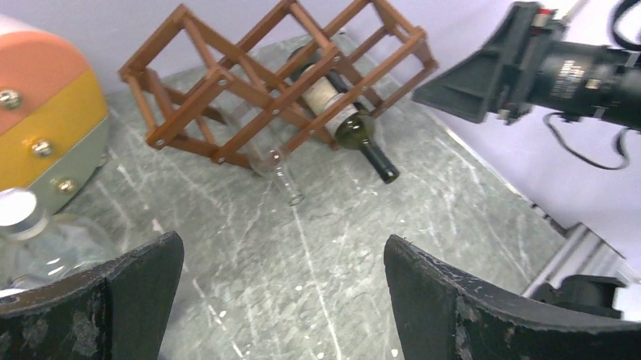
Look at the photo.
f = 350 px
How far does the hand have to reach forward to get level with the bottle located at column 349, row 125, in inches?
14.4
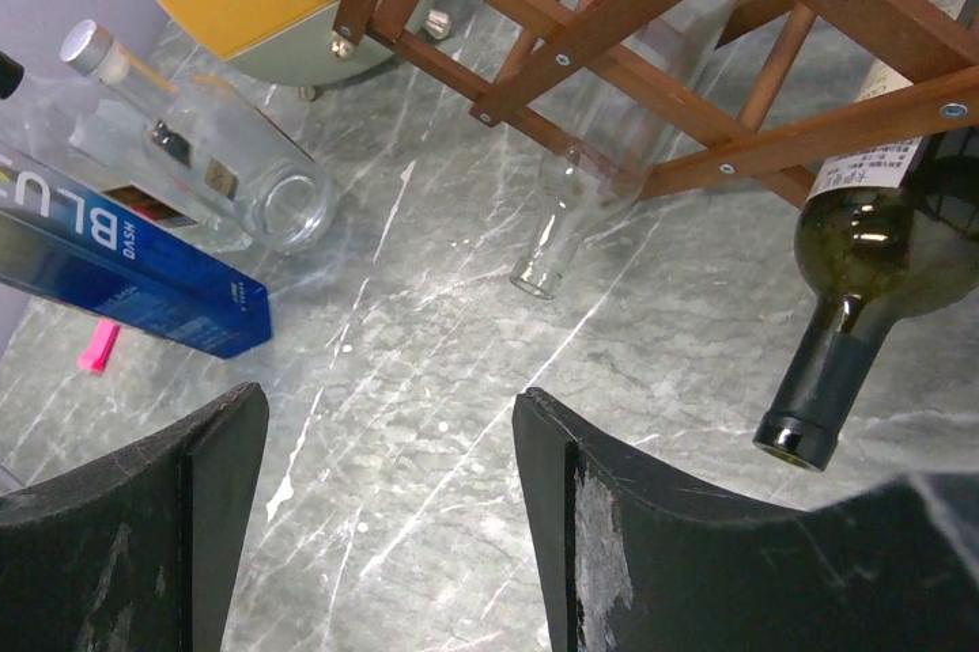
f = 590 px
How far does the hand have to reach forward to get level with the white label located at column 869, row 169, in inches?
5.1
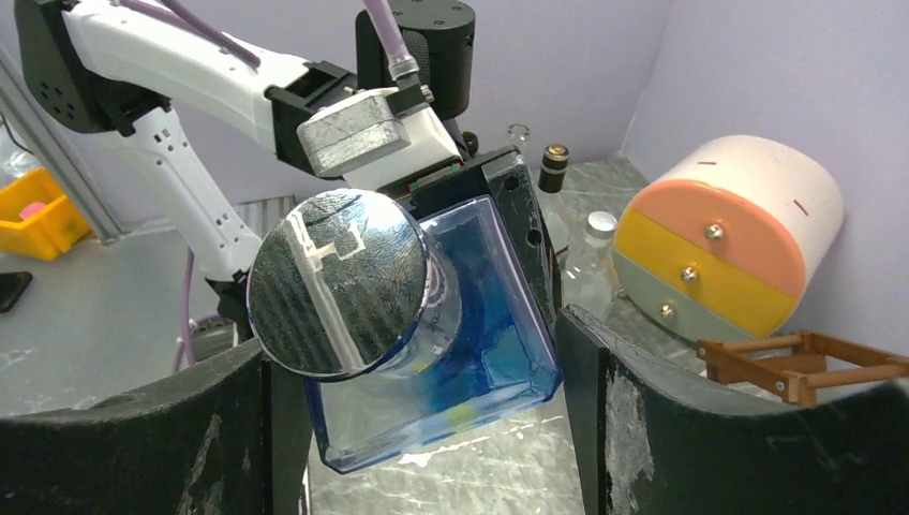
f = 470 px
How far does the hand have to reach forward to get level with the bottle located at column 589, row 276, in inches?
10.2
